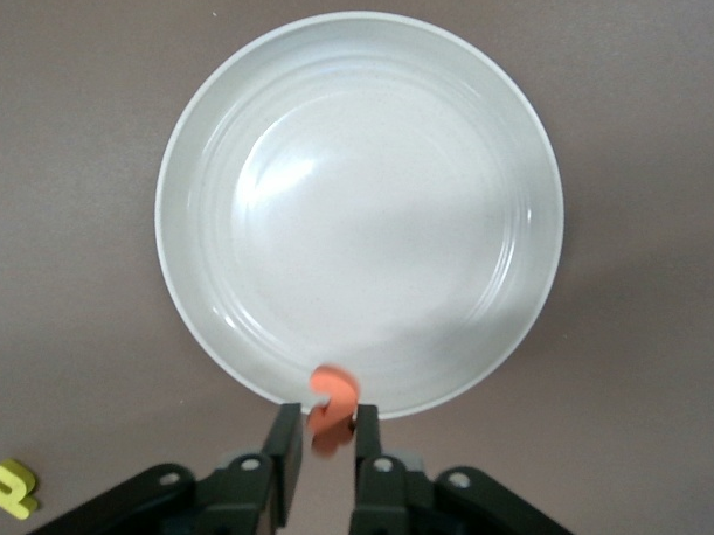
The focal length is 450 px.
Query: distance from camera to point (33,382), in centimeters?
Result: It's 26.6 centimeters away.
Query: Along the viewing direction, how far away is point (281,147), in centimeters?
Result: It's roughly 23.3 centimeters from the lens.
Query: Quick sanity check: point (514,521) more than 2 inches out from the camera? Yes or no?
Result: Yes
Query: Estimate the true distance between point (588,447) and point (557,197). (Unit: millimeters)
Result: It's about 157 millimeters.
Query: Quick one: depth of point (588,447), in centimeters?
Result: I'd estimate 26.7 centimeters.
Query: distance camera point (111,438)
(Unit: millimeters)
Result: I'd say 272 millimeters.
